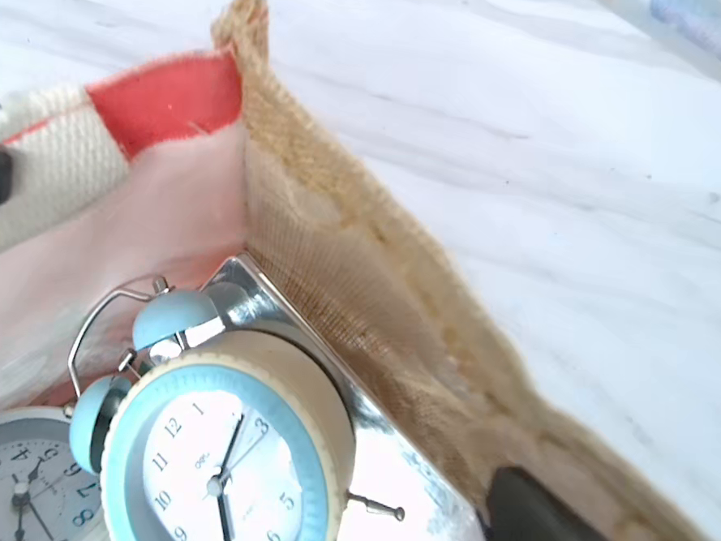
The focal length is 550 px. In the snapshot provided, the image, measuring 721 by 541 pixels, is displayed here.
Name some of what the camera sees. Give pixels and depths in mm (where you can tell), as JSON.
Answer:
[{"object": "clock", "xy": [221, 495], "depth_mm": 181}, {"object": "shiny flat sheet", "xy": [408, 487]}]

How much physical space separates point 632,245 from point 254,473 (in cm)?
30.0

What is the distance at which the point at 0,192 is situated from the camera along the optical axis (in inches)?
3.61

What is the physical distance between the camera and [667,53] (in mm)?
439

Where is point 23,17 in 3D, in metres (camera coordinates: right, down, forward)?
(-0.243, -0.171, 0.335)

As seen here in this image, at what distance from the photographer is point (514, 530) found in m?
0.10

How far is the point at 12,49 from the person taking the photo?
0.33m

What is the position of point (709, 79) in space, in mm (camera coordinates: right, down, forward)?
(233, -127, 440)

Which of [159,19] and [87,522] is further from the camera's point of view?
[159,19]

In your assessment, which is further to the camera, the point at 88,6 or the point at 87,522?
the point at 88,6

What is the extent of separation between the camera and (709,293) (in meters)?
0.40

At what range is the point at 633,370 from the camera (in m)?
0.38

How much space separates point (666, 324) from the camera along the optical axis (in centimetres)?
38.7

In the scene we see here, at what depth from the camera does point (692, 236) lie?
1.331 ft

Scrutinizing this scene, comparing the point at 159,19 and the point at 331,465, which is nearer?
the point at 331,465

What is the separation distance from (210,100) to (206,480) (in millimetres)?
121

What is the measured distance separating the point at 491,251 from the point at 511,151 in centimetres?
6.8
